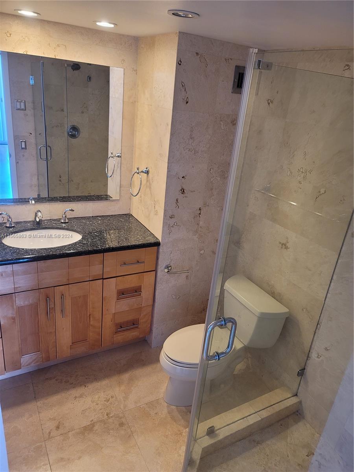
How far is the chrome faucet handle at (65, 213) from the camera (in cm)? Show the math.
Edges: (70, 208), (62, 223)
Physical size ~ 12.7 cm
Apparent size = sqrt((70 - 62)**2 + (223 - 208)**2) = 17 px
Focal length ~ 340 px
Depth = focal length * physical size / apparent size = 340 * 12.7 / 17 = 254.0 cm
